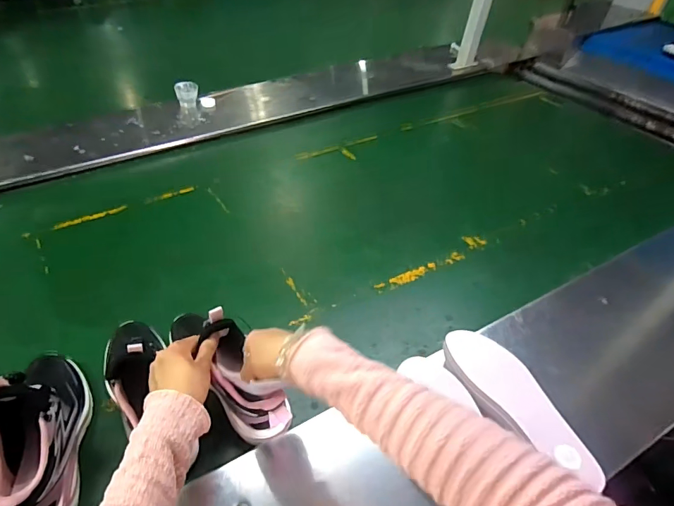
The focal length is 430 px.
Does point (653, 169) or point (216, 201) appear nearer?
point (216, 201)

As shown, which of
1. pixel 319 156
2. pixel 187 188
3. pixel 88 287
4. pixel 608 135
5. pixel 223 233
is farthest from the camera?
pixel 608 135

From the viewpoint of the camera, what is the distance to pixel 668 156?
1.193m

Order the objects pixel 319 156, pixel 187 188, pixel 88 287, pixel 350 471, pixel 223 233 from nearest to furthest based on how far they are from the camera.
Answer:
pixel 350 471, pixel 88 287, pixel 223 233, pixel 187 188, pixel 319 156

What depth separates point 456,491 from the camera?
0.323 metres

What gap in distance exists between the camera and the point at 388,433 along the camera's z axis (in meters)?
0.353

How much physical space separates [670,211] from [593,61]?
73.1 cm

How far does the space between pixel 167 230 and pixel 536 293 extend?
0.695 metres

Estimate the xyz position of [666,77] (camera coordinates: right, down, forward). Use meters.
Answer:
(0.943, -0.503, 1.435)

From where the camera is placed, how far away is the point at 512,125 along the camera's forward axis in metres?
1.289

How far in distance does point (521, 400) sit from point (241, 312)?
42.1cm

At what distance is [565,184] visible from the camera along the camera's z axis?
109.9cm

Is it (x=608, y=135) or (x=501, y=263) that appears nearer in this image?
(x=501, y=263)

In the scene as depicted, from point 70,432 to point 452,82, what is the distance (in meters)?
1.516

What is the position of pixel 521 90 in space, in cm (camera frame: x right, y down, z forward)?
(60.1, -53.8, 157.7)

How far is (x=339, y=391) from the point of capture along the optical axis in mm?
377

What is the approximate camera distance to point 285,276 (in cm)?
77.7

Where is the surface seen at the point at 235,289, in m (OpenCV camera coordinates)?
(-0.184, 0.067, 0.744)

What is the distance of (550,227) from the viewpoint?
975mm

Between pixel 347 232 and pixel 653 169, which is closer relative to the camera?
pixel 347 232

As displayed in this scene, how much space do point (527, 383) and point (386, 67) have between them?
1.307 m

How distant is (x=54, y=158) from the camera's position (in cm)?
94.4

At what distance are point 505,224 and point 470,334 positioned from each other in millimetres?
432
